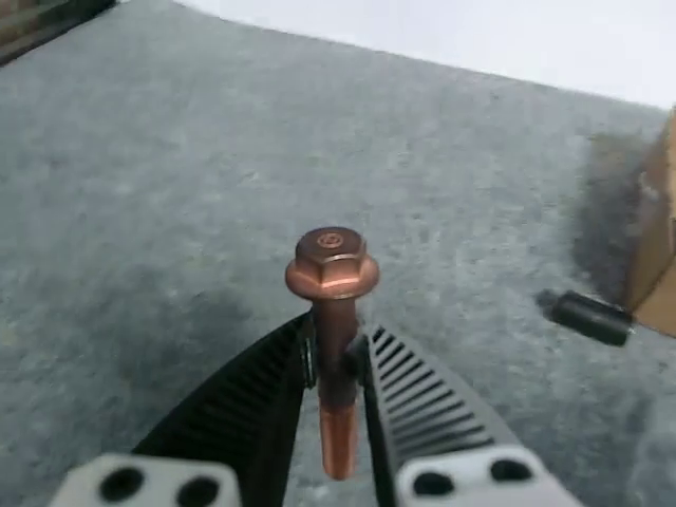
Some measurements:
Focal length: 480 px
point (x=528, y=343) or point (x=564, y=22) farther away: point (x=564, y=22)
nearest to cam (point (x=199, y=102)|point (x=625, y=489)): point (x=625, y=489)
point (x=157, y=233)-point (x=259, y=110) closer to camera: point (x=157, y=233)
sensor-to-point (x=513, y=177) distance: 33.1 centimeters
straight-line distance point (x=157, y=233) to point (x=259, y=110): 14.3 centimeters
